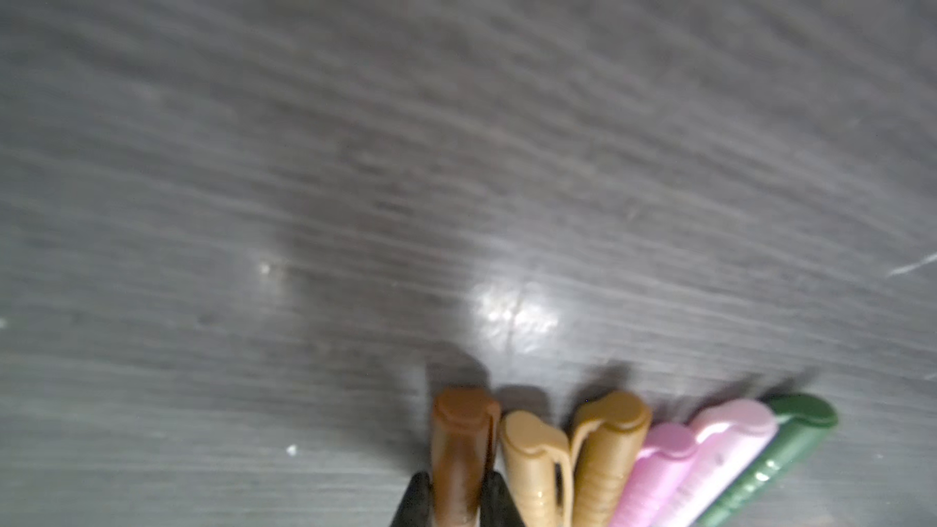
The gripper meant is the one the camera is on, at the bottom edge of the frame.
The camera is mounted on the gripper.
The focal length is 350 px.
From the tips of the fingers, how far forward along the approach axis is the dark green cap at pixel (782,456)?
9mm

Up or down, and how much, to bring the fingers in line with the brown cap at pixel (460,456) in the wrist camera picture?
Up by 21mm

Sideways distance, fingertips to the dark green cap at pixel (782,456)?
Right by 98mm

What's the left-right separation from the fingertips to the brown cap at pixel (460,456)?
Right by 2mm

